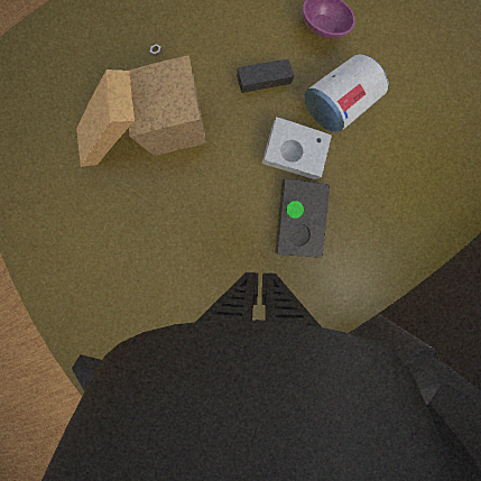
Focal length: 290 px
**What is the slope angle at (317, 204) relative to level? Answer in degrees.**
0

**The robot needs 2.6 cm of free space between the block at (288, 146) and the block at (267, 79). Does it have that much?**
yep

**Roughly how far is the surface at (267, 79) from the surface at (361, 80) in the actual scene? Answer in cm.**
12.9

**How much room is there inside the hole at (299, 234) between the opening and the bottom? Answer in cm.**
0.7

